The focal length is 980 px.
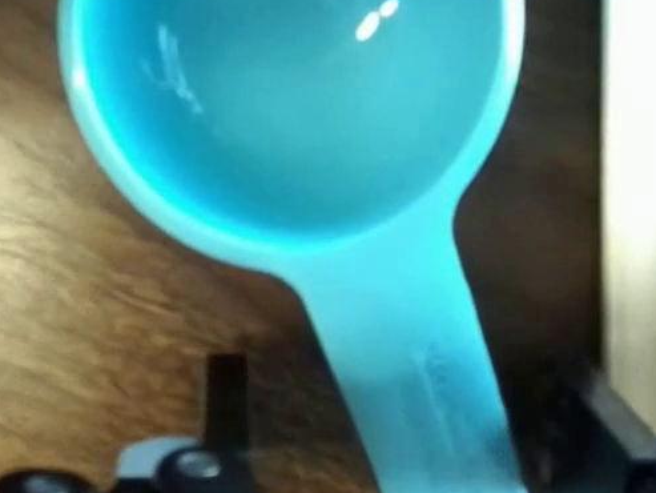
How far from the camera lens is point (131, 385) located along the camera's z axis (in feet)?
0.56

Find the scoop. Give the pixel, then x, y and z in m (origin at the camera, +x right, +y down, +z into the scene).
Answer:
(366, 252), at (0.005, 0.001, 0.144)

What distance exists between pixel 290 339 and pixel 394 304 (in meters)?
0.03

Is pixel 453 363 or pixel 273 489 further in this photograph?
pixel 273 489

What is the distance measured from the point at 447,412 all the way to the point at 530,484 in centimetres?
3.3

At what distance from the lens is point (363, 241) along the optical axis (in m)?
0.14

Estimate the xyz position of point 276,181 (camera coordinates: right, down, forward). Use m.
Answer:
(-0.008, -0.010, 0.156)

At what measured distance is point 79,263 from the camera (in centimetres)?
16.7

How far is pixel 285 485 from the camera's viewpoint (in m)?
0.17

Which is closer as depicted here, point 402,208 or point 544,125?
point 402,208

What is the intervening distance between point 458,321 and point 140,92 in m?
0.06

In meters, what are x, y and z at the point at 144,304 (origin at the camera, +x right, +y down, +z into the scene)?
(-0.032, 0.010, 0.169)

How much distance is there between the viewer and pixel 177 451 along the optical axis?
125mm

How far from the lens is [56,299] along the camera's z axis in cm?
16.7

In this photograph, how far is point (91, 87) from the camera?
0.424 ft

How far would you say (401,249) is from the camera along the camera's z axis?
0.476 ft

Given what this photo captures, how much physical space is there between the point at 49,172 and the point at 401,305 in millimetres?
64
